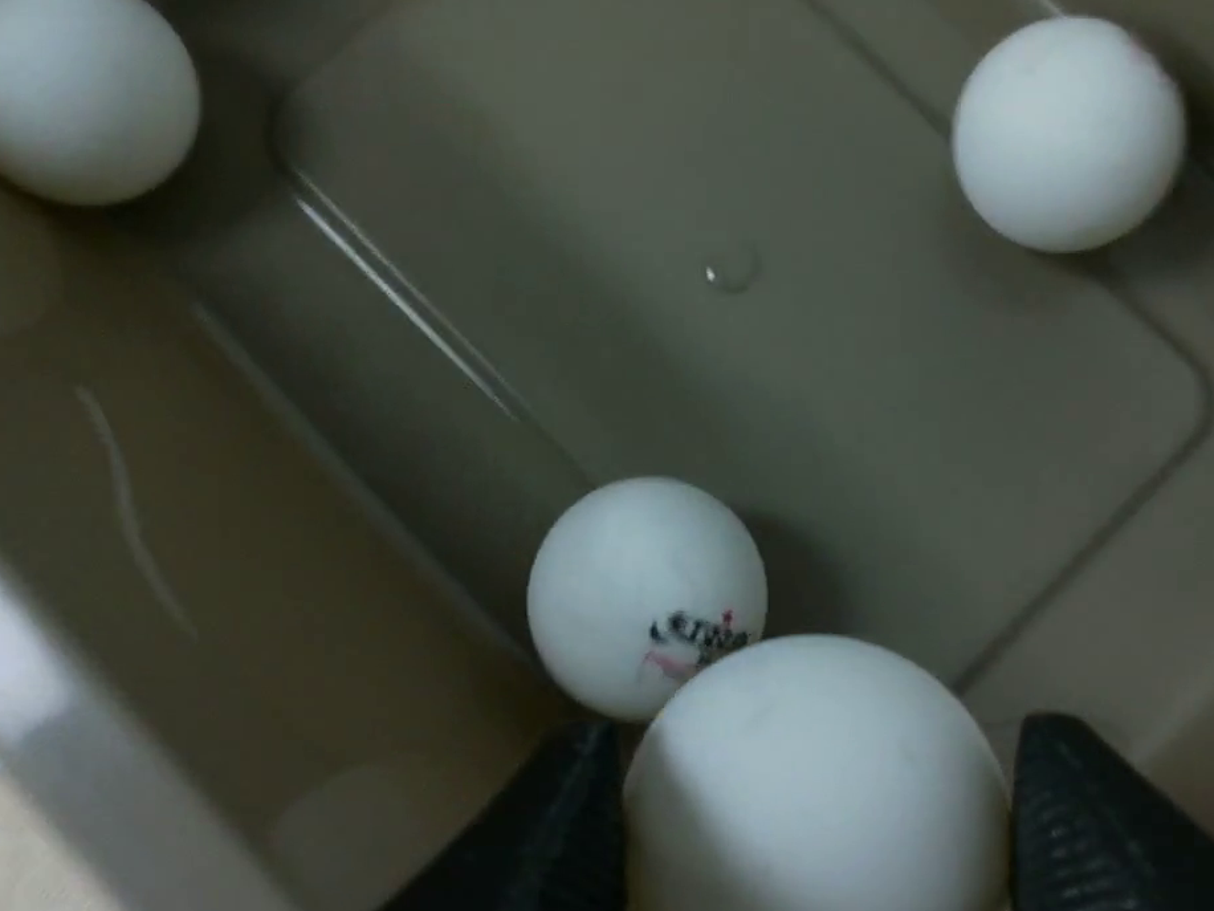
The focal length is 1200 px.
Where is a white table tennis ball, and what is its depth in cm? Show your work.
Location: (1070, 112)
Opposite edges: (986, 55), (1147, 216)
Size in the image = √((1147 − 986)² + (216 − 55)²) = 228 px
Physical size ≈ 3.9 cm
Depth = focal length × physical size ÷ size in the image = 1200 × 3.9 ÷ 228 = 20.5 cm
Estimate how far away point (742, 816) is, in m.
0.110
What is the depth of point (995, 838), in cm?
11.5
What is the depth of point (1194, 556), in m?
0.223
